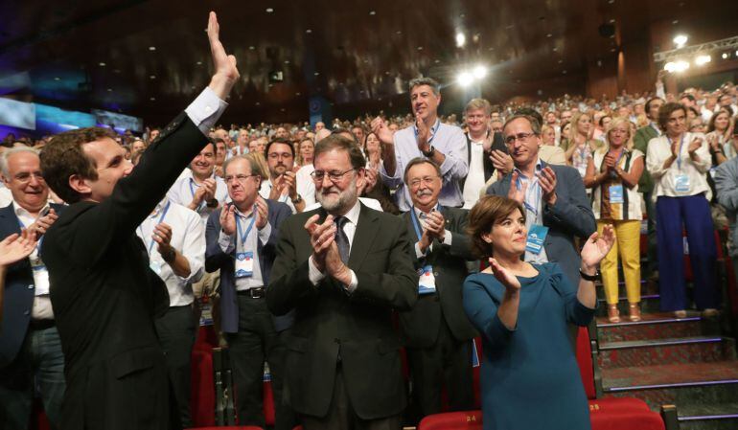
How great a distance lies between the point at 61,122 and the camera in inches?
639

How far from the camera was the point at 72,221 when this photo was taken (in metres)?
1.38

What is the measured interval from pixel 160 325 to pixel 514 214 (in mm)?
1899

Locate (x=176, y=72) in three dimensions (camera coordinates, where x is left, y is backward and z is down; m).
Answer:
(5.01, -14.07, -3.73)

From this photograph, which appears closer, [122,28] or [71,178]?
[71,178]

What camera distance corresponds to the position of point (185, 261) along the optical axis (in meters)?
2.68

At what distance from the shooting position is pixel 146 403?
4.63 ft

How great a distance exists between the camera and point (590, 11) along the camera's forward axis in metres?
12.2

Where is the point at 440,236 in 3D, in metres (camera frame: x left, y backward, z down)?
(-0.33, -2.51, 0.10)

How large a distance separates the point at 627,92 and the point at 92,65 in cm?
1445

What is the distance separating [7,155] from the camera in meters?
2.68

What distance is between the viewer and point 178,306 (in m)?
2.86

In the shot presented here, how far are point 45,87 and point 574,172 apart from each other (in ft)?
50.7

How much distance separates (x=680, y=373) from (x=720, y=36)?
14.7 metres

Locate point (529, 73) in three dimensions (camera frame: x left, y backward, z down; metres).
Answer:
(-5.44, -18.27, -4.80)

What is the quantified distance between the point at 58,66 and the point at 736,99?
13606mm

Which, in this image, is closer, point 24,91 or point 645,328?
point 645,328

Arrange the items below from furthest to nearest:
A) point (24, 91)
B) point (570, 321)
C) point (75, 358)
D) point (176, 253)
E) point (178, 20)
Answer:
point (24, 91) > point (178, 20) > point (176, 253) > point (570, 321) > point (75, 358)

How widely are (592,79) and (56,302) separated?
1848cm

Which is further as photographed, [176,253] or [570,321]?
[176,253]

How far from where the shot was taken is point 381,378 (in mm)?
1864

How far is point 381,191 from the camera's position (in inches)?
143

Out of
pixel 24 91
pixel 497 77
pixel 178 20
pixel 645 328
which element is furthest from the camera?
pixel 497 77
